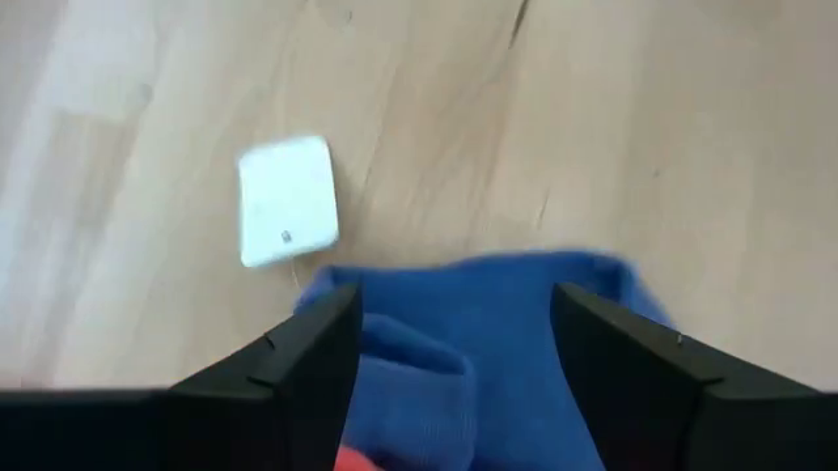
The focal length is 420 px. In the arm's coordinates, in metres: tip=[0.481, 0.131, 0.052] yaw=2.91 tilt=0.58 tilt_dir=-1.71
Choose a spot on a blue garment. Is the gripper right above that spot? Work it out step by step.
Blue garment: at (485, 366)
Going straight down, the gripper lands at: (454, 314)
Offset right in the picture: about 0.010 m
Offset up in the picture: about -0.018 m
Picture right, in the arm's axes = (cos(yaw), sin(yaw)) = (cos(2.91), sin(2.91)) = (-0.973, 0.230)
Picture up, in the arm's axes = (-sin(yaw), cos(yaw)) = (-0.230, -0.973)
Move = offset right * picture right + offset up * picture up = 0.010 * (-0.973, 0.230) + (-0.018) * (-0.230, -0.973) = (-0.006, 0.020) m
Goal = tip + move = (0.481, 0.131) + (-0.006, 0.020) = (0.475, 0.151) m
Distance to move = sqrt((-0.006)^2 + 0.020^2) = 0.021 m
Lined up (within 0.02 m)? 0.021 >= 0.02, so no
